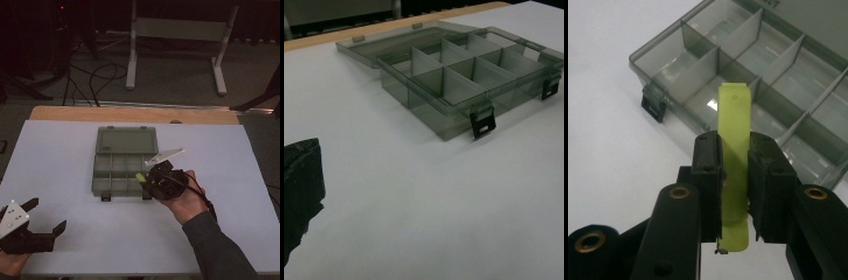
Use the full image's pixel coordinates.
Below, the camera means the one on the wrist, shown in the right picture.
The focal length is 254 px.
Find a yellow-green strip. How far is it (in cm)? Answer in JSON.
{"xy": [733, 145], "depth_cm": 9.1}
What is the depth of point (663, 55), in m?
0.248
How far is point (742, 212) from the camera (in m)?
0.094
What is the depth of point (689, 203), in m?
0.067
